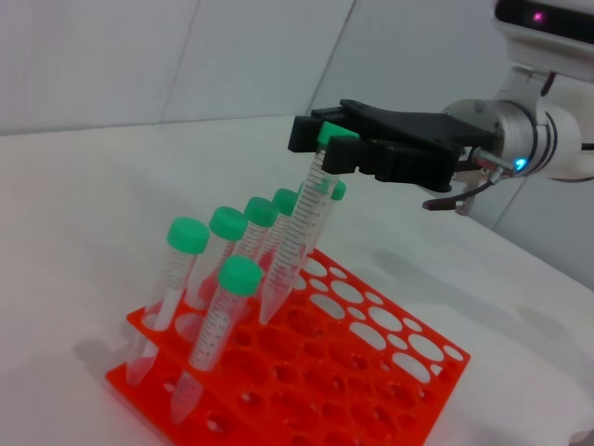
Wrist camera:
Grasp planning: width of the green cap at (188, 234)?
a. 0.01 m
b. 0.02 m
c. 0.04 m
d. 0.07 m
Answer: b
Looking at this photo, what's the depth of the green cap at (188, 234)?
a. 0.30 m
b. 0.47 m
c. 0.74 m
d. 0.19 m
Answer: a
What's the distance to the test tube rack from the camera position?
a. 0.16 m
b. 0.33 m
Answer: b
